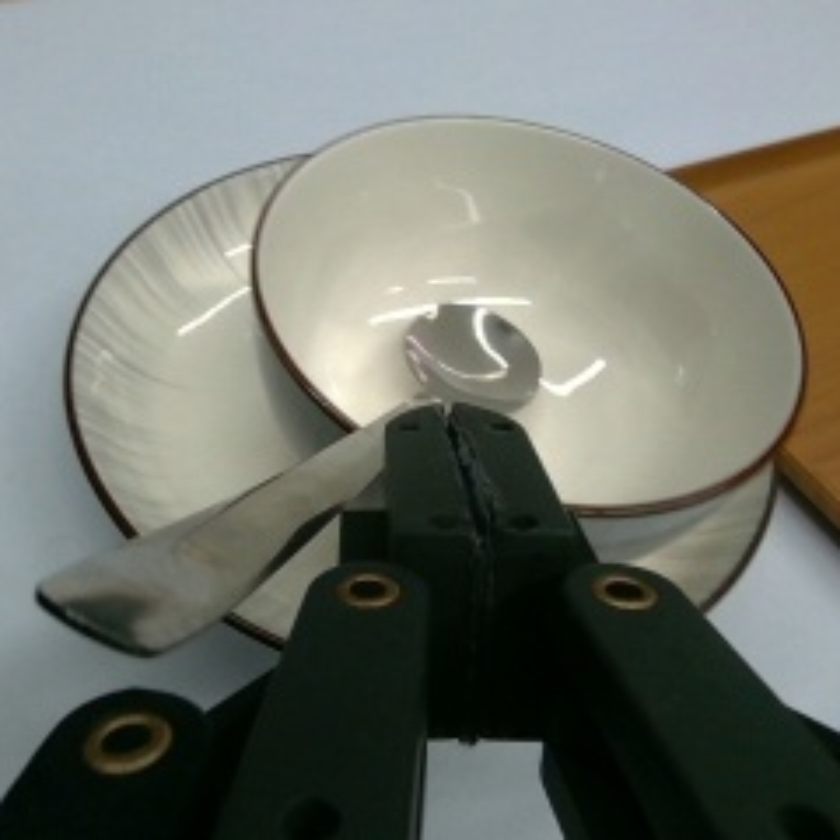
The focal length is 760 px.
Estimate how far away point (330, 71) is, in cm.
34.7
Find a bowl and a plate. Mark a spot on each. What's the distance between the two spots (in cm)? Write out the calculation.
Bowl: at (488, 211), depth ≈ 19.5 cm
Plate: at (194, 418), depth ≈ 20.1 cm
Gap across the image ≈ 9.3 cm
Depth gap = 20.1 - 19.5 = 0.6 cm
Distance = √(gap across the image² + depth gap²) = √(9.3² + 0.6²) = 9.3 cm
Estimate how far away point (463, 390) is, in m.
0.185
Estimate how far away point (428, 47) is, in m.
0.373
